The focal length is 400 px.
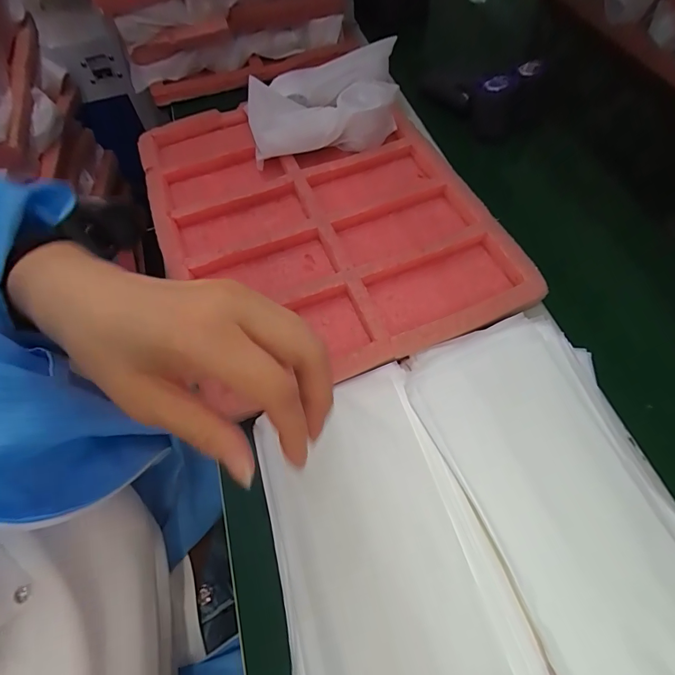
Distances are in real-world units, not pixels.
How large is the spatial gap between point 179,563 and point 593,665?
31.7 centimetres

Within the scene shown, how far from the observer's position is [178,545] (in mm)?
367

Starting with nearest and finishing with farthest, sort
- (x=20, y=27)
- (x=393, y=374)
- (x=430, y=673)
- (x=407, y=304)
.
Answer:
1. (x=430, y=673)
2. (x=393, y=374)
3. (x=407, y=304)
4. (x=20, y=27)

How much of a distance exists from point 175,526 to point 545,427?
0.332 m

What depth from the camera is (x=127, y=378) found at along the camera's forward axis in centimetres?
17.6

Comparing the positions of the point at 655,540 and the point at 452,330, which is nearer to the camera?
the point at 655,540

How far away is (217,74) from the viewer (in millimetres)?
639

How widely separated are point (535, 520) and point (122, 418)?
0.283 m

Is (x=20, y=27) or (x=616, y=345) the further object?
(x=20, y=27)

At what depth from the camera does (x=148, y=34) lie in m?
0.576

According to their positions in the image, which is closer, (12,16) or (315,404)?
(315,404)

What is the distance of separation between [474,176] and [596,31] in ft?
1.133

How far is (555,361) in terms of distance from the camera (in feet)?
1.082

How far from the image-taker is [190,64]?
65.0cm

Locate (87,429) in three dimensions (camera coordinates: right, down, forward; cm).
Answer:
(-13.8, 5.1, 22.3)

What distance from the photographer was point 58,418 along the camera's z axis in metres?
0.213

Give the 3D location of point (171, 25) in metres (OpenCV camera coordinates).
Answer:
(-0.233, -0.438, 0.566)

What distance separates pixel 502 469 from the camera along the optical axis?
0.982 feet

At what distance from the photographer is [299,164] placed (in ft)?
1.596

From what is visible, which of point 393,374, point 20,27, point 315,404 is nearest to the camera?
point 315,404

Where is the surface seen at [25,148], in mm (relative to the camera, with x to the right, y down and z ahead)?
(-399, -242, 516)

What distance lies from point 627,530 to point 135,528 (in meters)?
0.338

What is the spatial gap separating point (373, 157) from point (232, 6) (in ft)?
1.066
